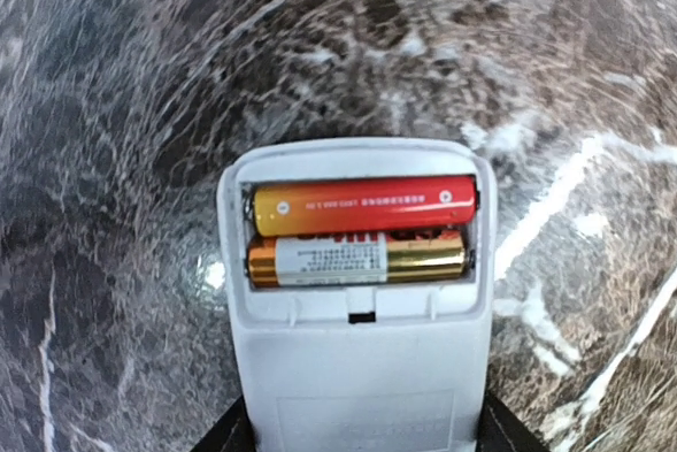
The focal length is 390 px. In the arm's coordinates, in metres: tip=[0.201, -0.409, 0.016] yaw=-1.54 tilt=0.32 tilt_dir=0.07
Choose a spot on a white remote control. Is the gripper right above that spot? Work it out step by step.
White remote control: pixel (374, 397)
Spot straight below the gripper: (367, 412)
Gap right in the image ≈ 0.002 m
Gap up in the image ≈ 0.018 m
Image right, in the arm's axes = (cos(yaw), sin(yaw)) = (cos(-1.54), sin(-1.54)) = (0.031, -1.000)
Image up, in the arm's axes = (-sin(yaw), cos(yaw)) = (1.000, 0.031)
Move = gap right * image right + gap up * image up = 0.002 * (0.031, -1.000) + 0.018 * (1.000, 0.031) = (0.018, -0.001) m
New position = tip + move = (0.201, -0.409) + (0.018, -0.001) = (0.219, -0.410) m
Distance to move = sqrt(0.018^2 + (-0.001)^2) = 0.018 m
Lined up (within 0.02 m)? 0.018 < 0.02, so yes
